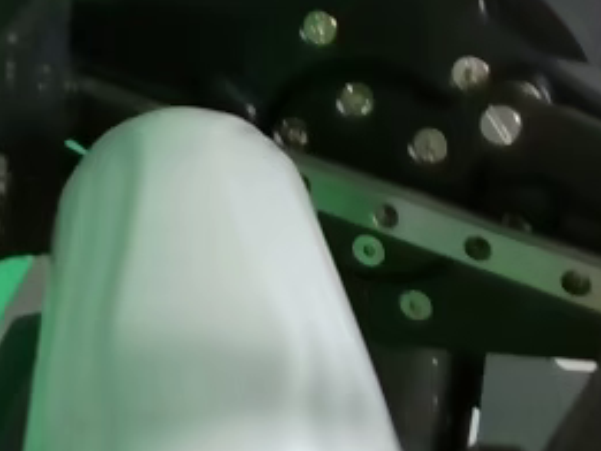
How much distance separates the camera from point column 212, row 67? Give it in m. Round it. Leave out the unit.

0.24

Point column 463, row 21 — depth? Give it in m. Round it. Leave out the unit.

0.22

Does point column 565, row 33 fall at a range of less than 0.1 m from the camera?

No.

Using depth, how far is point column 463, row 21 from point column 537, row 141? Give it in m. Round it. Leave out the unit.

0.02

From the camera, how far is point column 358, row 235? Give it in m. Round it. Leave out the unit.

0.23

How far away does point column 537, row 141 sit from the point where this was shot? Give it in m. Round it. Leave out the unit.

0.22

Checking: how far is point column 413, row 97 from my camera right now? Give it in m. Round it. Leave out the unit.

0.22

